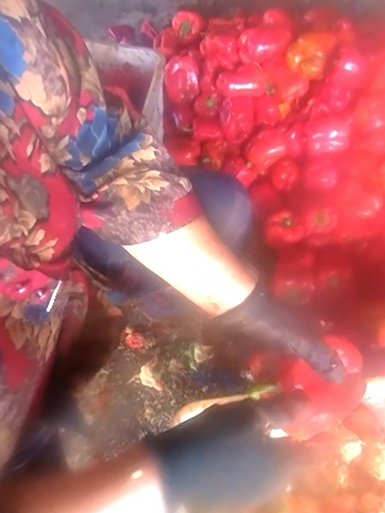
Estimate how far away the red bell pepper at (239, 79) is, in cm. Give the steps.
Opposite edges: (216, 81), (266, 80)
Real size ≈ 12.5 cm
Size in the image = sqrt((266 - 216)^2 + (81 - 80)^2) = 50 px
Focal length ≈ 360 px
Distance from the camera = focal length * real size / size in the image = 360 * 12.5 / 50 = 90.0 cm
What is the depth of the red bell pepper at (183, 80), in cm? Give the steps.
Opposite edges: (181, 55), (181, 105)
Real size ≈ 13.3 cm
Size in the image = 105 - 55 = 50 px
Distance from the camera = focal length * real size / size in the image = 360 * 13.3 / 50 = 95.8 cm
